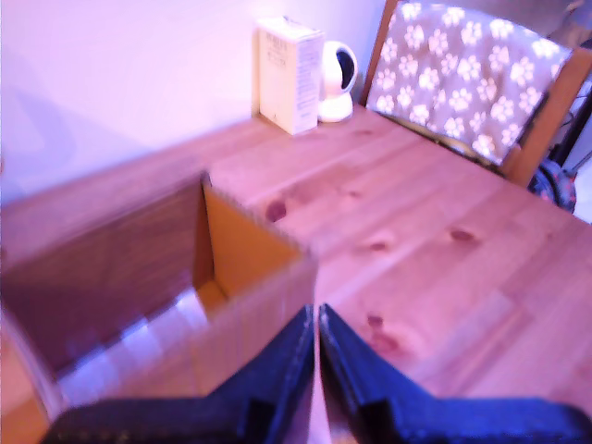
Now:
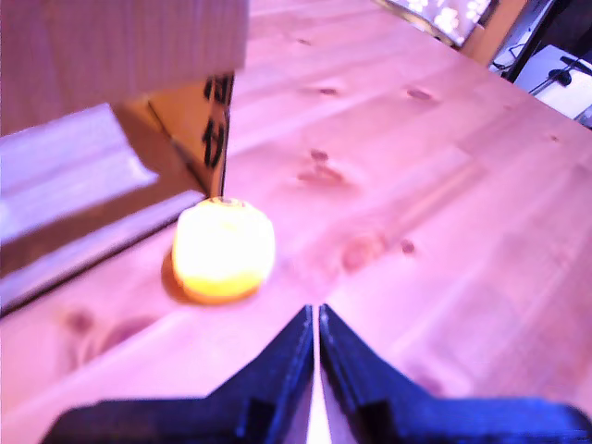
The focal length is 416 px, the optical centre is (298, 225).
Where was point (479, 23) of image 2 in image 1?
[516, 142]
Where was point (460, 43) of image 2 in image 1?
[498, 162]
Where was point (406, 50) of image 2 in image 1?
[447, 184]
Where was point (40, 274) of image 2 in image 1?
out of view
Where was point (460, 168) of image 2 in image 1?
[505, 318]
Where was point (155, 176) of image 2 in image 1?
hidden
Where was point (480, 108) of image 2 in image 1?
[522, 241]
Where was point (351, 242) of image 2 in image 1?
hidden
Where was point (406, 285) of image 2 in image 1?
out of view
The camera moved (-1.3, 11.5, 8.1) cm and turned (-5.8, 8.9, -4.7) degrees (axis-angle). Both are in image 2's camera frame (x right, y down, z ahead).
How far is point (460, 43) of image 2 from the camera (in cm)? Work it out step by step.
In image 1: (498, 162)
Lens distortion: small
With the camera's turn undone = (498, 162) rotated by (5.8, -8.9, 4.7) degrees = (432, 137)
Parallax in y = 137 - 43 = 94 px
Pixels from centre = 137 - 225 = -88 px
Depth = (focal length * move down - pixels from centre * move ahead) / parallax = (416 * 11.5 - (-88) * 8.1) / 94 = (4784 - (-712.8)) / 94 = 5496.8 / 94 = 58.5 cm
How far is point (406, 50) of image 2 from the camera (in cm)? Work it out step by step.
In image 1: (447, 184)
Lens distortion: small
With the camera's turn undone = (447, 184) rotated by (5.8, -8.9, 4.7) degrees = (383, 153)
Parallax in y = 153 - 50 = 103 px
Pixels from centre = 153 - 225 = -72 px
Depth = (focal length * move down - pixels from centre * move ahead) / parallax = (416 * 11.5 - (-72) * 8.1) / 103 = (4784 - (-583.2)) / 103 = 5367.2 / 103 = 52.1 cm
